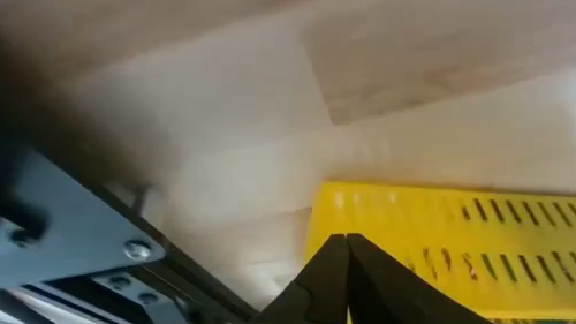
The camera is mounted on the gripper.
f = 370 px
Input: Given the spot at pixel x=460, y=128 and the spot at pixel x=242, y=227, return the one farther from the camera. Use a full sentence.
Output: Of the spot at pixel x=460, y=128 and the spot at pixel x=242, y=227, the more distant from the viewpoint is the spot at pixel x=242, y=227.
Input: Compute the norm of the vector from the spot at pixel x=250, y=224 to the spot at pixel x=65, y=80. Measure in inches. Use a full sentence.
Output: The spot at pixel x=65, y=80 lies at a distance from the spot at pixel x=250, y=224 of about 3.7 in.
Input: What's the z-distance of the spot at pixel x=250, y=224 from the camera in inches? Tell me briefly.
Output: The depth of the spot at pixel x=250, y=224 is 7.0 in.
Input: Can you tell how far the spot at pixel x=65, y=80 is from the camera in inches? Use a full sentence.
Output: The scene depth at the spot at pixel x=65, y=80 is 4.5 in.
